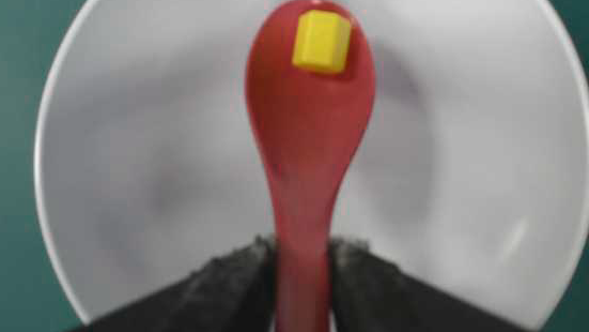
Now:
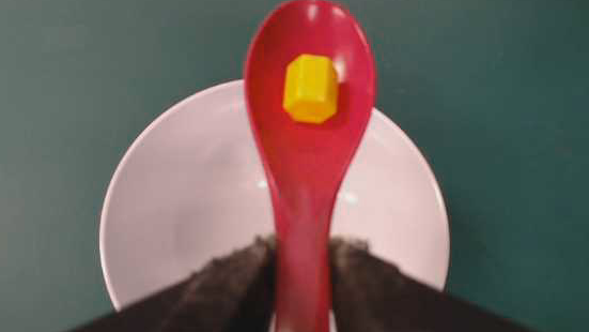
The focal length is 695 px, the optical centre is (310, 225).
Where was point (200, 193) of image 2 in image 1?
[196, 89]
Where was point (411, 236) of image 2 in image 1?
[525, 129]
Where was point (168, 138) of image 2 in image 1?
[123, 19]
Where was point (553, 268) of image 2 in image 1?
out of view
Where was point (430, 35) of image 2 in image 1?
out of view
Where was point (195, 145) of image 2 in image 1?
[171, 19]
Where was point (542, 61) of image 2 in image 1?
out of view
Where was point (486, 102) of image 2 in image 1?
out of view
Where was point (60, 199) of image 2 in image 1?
[10, 117]
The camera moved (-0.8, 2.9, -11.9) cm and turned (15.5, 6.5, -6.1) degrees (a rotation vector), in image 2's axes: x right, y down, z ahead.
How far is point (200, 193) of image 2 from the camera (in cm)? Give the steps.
In image 1: (196, 89)
Lens distortion: small
With the camera's turn undone = (196, 89) rotated by (-15.5, -6.5, 6.1) degrees = (121, 262)
Shift in x = 121 - 200 = -79 px
Pixels from centre = 121 - 310 = -189 px
Depth = (focal length * move right - pixels from centre * move ahead) / shift = (695 * (-0.8) - (-189) * (-11.9)) / (-79) = (-556 - 2249.1) / (-79) = -2805.1 / (-79) = 35.5 cm
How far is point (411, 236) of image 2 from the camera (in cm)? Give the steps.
In image 1: (525, 129)
Lens distortion: small
With the camera's turn undone = (525, 129) rotated by (-15.5, -6.5, 6.1) degrees = (440, 337)
Shift in y = 337 - 236 = 101 px
Pixels from centre = 337 - 225 = 112 px
Depth = (focal length * move down - pixels from centre * move ahead) / shift = (695 * 2.9 - 112 * (-11.9)) / 101 = (2015.5 - (-1332.8)) / 101 = 3348.3 / 101 = 33.2 cm
